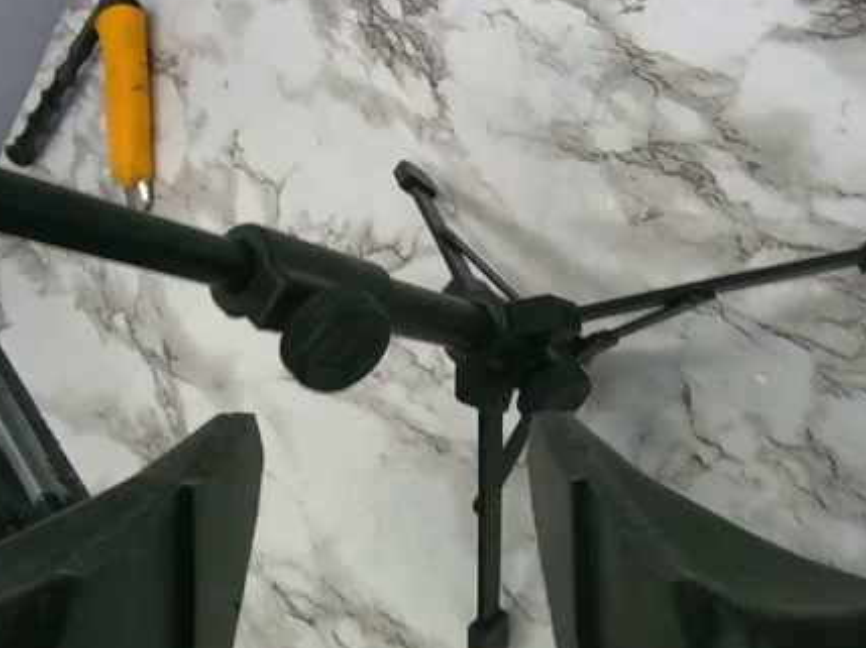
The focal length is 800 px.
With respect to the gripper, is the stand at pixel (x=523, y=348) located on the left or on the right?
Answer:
right
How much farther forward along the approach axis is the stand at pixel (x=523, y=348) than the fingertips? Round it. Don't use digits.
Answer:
six centimetres
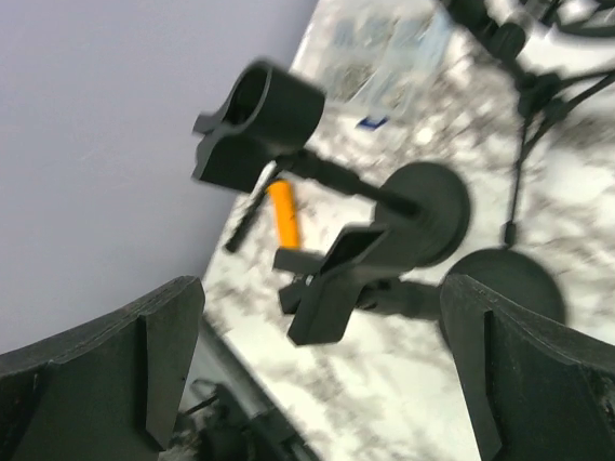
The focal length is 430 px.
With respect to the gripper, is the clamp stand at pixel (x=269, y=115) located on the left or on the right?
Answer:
left
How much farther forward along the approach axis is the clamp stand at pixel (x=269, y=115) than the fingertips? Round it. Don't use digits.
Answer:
twelve centimetres
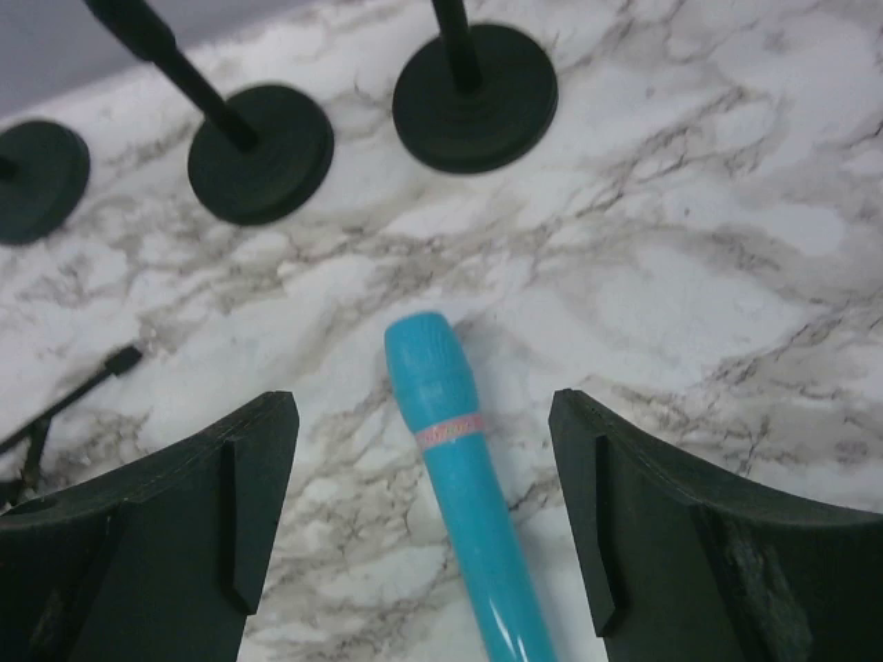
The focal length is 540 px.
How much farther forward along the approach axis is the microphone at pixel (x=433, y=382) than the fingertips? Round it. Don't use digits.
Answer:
eight centimetres
